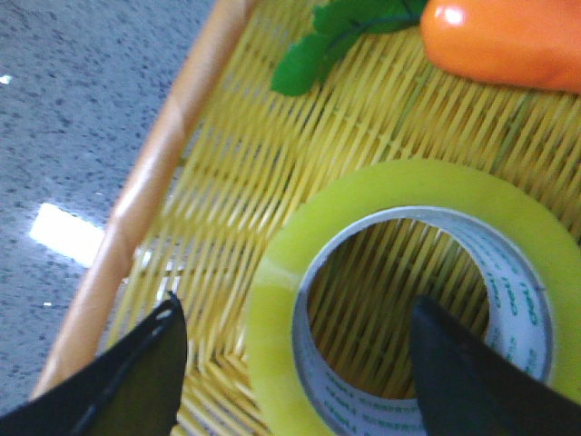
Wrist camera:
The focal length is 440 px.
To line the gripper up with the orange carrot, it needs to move 85 mm to the right.
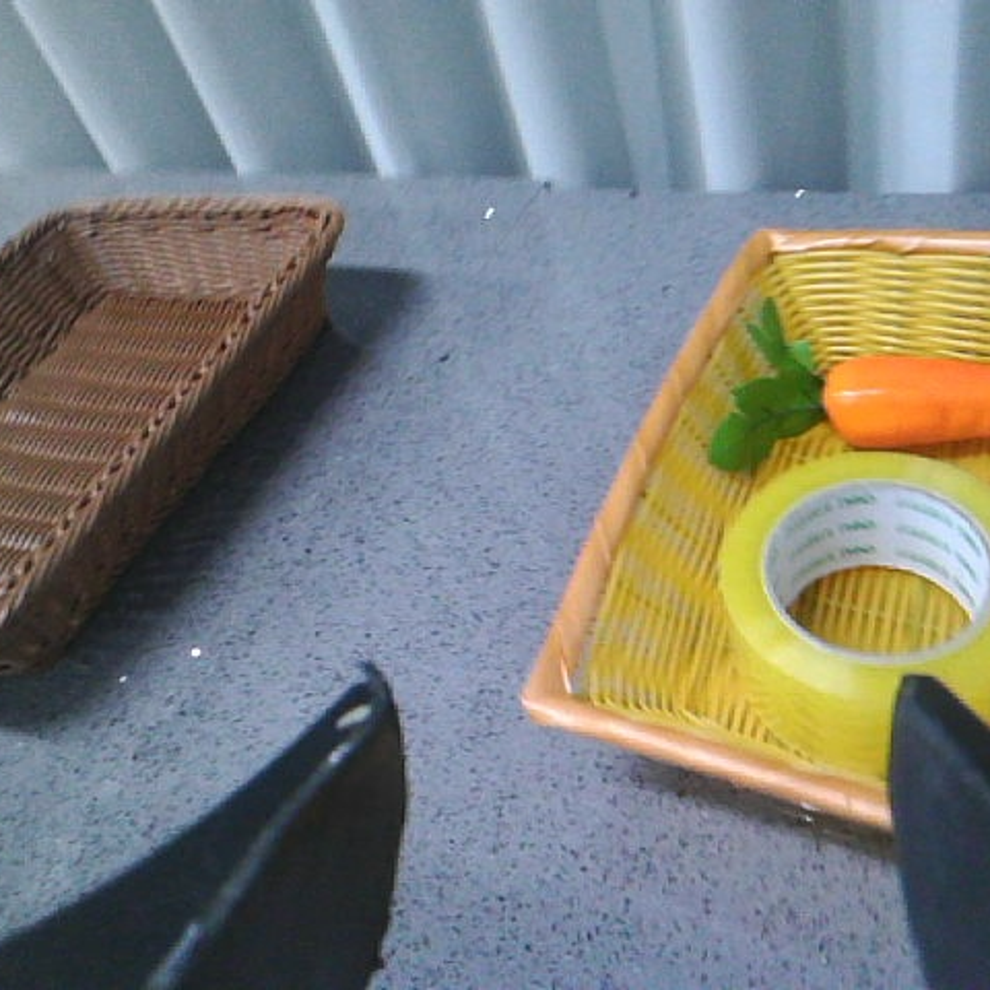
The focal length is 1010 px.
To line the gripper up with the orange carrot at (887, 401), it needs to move 112 mm to the right.
